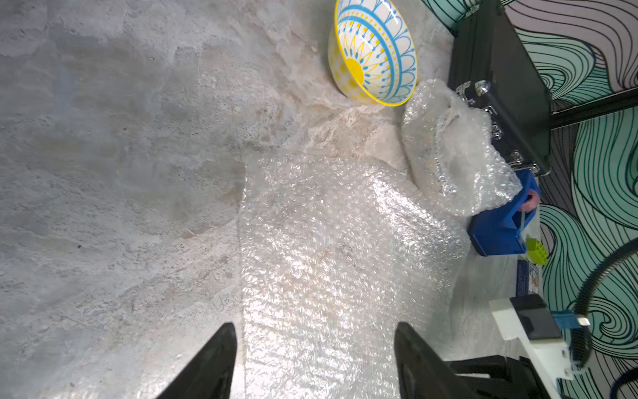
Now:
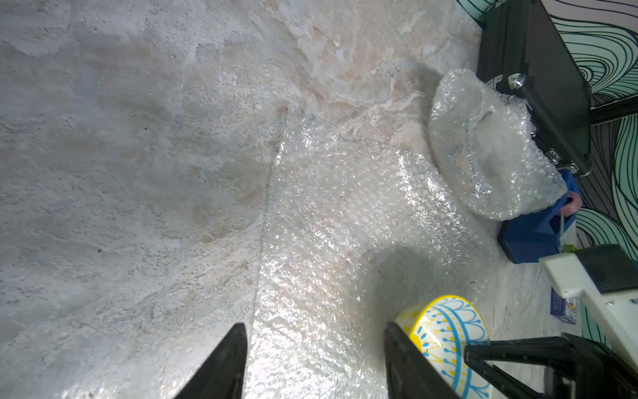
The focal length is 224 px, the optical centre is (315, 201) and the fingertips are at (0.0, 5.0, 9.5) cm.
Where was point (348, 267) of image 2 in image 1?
[325, 262]
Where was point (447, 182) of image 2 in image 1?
[417, 183]
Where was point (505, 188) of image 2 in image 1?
[469, 187]
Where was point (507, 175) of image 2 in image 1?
[471, 175]
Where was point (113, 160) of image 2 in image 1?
[92, 159]
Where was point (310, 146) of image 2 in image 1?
[287, 147]
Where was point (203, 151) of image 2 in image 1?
[182, 151]
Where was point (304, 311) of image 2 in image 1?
[284, 303]
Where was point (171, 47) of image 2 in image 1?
[150, 49]
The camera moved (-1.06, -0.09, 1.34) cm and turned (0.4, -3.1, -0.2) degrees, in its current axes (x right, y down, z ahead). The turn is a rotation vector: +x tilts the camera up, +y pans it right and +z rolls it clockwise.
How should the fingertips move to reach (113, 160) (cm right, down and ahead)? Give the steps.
In image 1: (92, 159)
Lens distortion: small
Corrected for the turn = (92, 159) rotated by (-0.4, 3.1, 0.2) degrees = (115, 162)
Parallax in x = 115 - 113 = 2 px, too small to triangulate
Depth ~ 15.2 cm
Right of the camera = (x - centre x) * depth / focal length = (113 - 315) * 15.2 / 224 = -13.7 cm
Down from the camera = (y - centre y) * depth / focal length = (160 - 201) * 15.2 / 224 = -2.8 cm
Offset = (right, down, depth) - fingertips = (-13.7, -2.8, 15.2) - (0.0, 5.0, 9.5) = (-13.7, -7.8, 5.7) cm
Between the fingers? no
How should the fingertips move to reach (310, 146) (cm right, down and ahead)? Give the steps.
In image 1: (287, 147)
Lens distortion: small, but non-square pixels can throw off triangulation
Depth ~ 21.9 cm
Right of the camera ~ -0.5 cm
Down from the camera ~ -5.1 cm
Offset = (right, down, depth) - fingertips = (-0.5, -5.1, 21.9) - (0.0, 5.0, 9.5) = (-0.5, -10.1, 12.4) cm
Between the fingers? no
